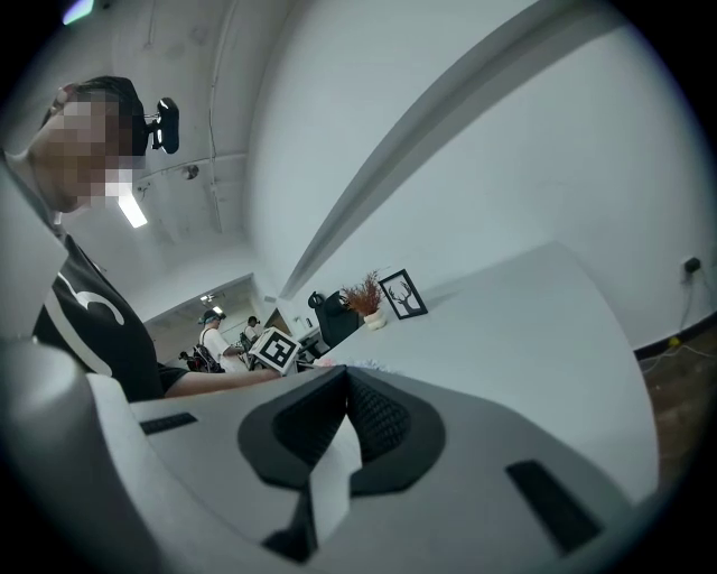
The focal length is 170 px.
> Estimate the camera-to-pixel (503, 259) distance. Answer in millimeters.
578 millimeters.
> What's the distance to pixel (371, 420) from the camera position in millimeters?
79 millimeters.
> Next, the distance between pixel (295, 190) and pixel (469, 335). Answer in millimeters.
1429 millimeters.
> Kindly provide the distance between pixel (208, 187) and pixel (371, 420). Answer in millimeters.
3102 millimeters.
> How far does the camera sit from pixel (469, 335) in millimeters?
351 millimeters.
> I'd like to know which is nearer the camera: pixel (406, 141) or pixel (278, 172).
Pixel (406, 141).
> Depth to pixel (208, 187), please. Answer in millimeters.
1782 millimeters.
